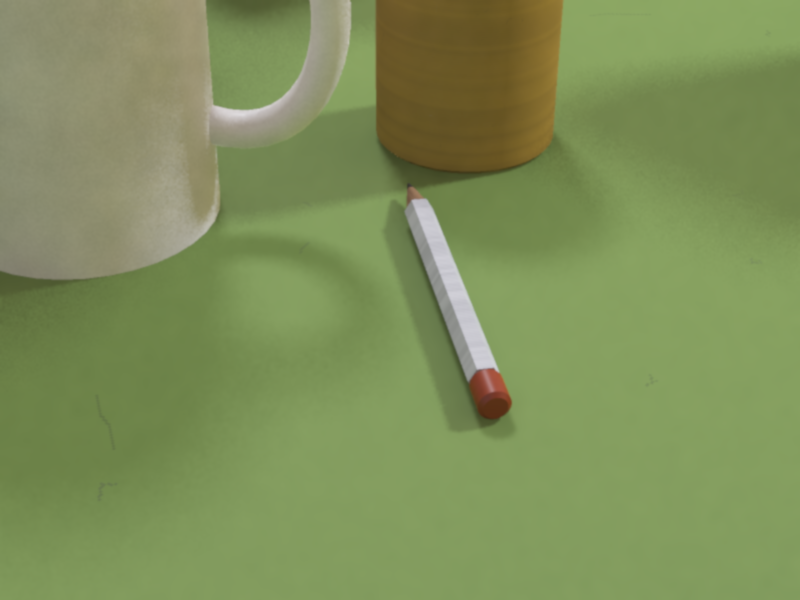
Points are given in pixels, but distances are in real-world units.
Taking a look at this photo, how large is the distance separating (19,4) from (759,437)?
0.189m

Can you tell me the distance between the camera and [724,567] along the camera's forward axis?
26.6 cm

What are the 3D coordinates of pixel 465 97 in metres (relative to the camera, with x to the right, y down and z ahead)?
(0.018, -0.056, 0.380)

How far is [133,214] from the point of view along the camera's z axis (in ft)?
1.126

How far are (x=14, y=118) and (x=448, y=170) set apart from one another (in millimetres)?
126

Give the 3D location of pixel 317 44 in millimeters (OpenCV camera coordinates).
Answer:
(-21, -64, 346)

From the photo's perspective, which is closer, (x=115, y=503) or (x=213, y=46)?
(x=115, y=503)

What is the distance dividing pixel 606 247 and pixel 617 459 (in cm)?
8.6

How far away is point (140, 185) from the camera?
1.117ft

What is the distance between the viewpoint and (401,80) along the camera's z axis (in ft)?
1.266

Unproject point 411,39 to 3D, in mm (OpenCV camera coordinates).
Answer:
(3, -71, 376)

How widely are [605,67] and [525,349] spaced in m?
0.163

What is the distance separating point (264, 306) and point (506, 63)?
98mm

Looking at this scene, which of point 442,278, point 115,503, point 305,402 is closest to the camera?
point 115,503

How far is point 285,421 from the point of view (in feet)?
0.989

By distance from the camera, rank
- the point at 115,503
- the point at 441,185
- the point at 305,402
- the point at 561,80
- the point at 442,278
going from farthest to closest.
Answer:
the point at 561,80 → the point at 441,185 → the point at 442,278 → the point at 305,402 → the point at 115,503

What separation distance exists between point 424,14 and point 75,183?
10.5cm

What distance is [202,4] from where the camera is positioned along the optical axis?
13.49 inches

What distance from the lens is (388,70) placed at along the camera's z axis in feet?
1.277

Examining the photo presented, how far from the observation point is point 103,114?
0.326 meters

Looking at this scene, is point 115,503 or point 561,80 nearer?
point 115,503

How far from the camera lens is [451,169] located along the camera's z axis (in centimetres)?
39.3
